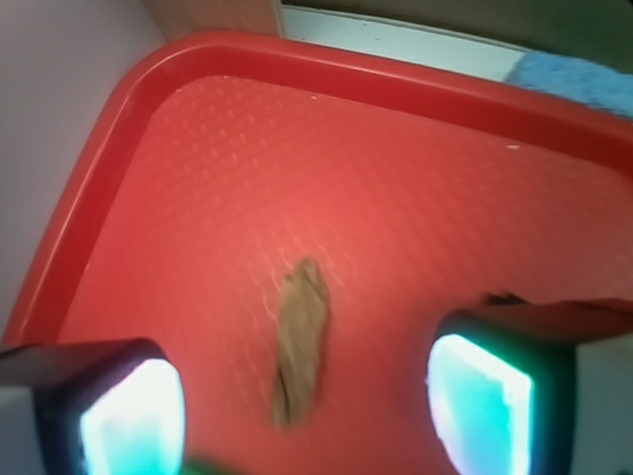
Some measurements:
i need the depth for the chip at <303, 339>
I need it in cm. -> around 13.6 centimetres
At what distance from the camera does point <266, 425> appear (cm)? -> around 14.3 centimetres
Which lies at a shorter distance from the camera: point <521, 245> or point <381, 44>? -> point <521, 245>
Tell me how far it is between point <501, 65> and the chip at <303, 339>. I need it in cm. -> around 17.2 centimetres
How far is point <266, 425> from point <521, 245> (cm)? -> around 13.5 centimetres
Let me know the depth of point <430, 117>. I need it in cm. -> around 16.9 centimetres
How far apart, point to point, are point <28, 108> and point <181, 331> (cm)? -> around 12.3 centimetres
